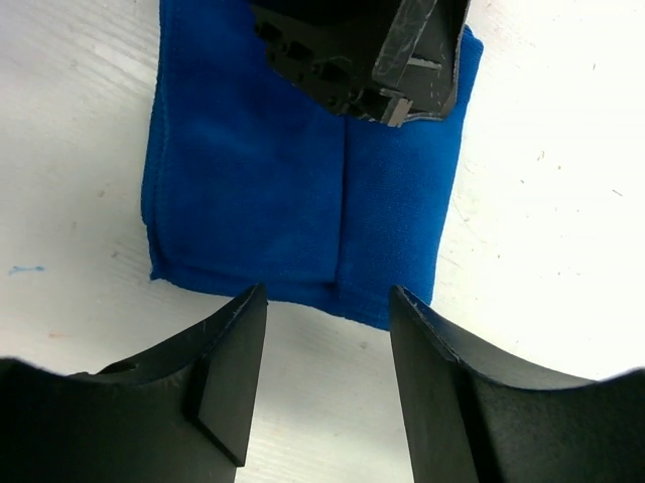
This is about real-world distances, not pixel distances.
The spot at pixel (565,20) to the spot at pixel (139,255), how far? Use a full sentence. Taking depth into account, the spot at pixel (565,20) and the spot at pixel (139,255) are 28.4cm apart.
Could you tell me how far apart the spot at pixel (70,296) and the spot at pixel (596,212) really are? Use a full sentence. The distance from the spot at pixel (70,296) to the spot at pixel (596,212) is 31.8cm.
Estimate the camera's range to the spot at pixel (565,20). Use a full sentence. Looking through the camera, the spot at pixel (565,20) is about 23.8cm away.
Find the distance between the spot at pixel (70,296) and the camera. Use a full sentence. In camera coordinates, the spot at pixel (70,296) has a depth of 20.5cm.
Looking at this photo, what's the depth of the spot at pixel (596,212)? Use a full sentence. The depth at the spot at pixel (596,212) is 25.6cm.
